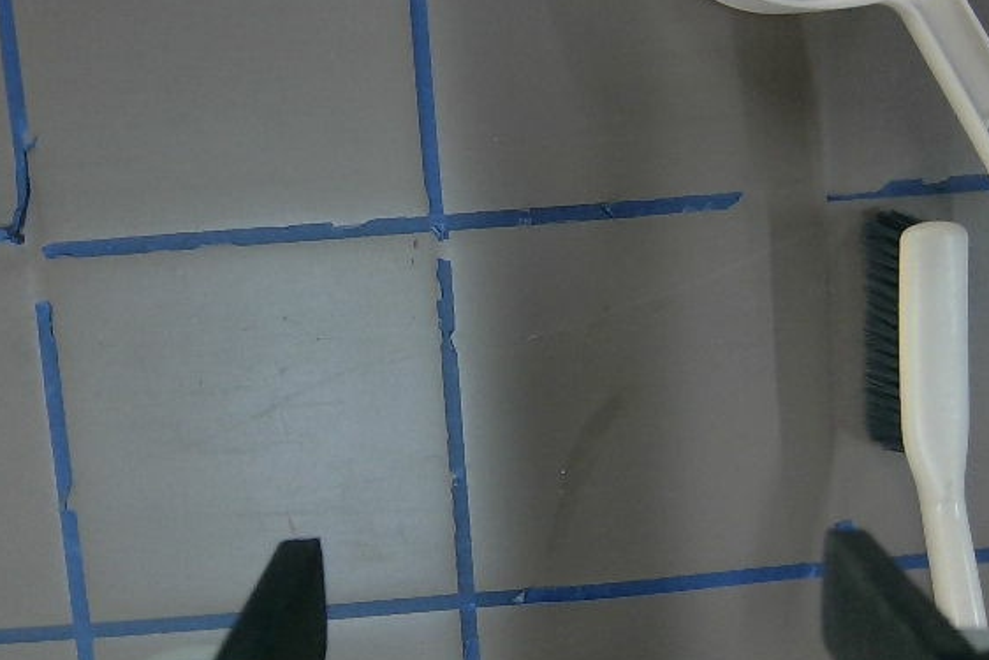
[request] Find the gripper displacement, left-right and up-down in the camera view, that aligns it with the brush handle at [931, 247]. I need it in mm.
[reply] 222 millimetres to the right / 33 millimetres up
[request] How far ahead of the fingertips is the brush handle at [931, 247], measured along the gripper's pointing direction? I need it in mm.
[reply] 300 millimetres
